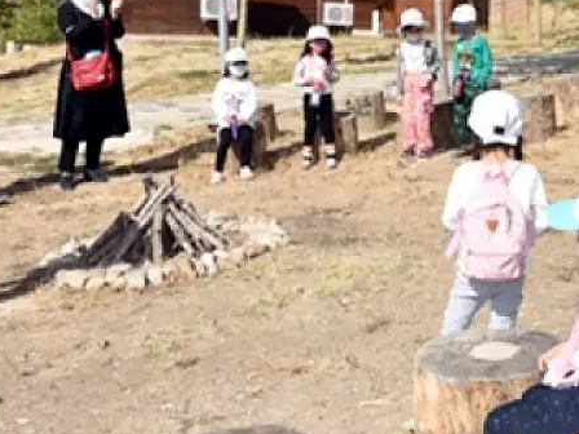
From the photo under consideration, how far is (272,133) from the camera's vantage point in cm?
1345

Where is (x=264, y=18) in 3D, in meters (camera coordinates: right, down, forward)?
(-0.76, -6.30, 34.76)

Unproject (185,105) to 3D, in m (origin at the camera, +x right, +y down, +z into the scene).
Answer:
(-1.67, -1.83, 18.05)

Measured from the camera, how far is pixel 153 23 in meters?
33.0

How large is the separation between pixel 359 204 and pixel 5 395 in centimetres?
483

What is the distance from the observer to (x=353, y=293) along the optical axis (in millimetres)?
7084

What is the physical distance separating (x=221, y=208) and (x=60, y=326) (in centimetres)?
335

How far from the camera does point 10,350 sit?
6652 mm

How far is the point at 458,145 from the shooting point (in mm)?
12266

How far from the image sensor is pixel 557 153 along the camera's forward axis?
11650 millimetres

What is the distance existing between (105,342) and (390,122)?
8.34m

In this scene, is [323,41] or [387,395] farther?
[323,41]

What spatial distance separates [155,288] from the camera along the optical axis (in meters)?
7.66

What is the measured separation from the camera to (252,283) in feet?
24.7

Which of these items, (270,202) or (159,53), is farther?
(159,53)

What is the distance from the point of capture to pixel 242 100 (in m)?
11.1

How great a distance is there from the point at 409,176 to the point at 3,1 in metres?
38.6

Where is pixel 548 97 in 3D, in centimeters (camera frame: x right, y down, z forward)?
(304, -141, 1245)

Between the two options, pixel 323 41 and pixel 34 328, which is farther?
pixel 323 41

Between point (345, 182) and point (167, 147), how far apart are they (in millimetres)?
3238

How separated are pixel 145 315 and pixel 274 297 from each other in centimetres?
82

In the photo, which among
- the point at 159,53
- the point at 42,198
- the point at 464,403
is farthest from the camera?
the point at 159,53

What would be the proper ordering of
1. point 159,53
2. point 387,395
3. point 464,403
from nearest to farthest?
point 464,403, point 387,395, point 159,53
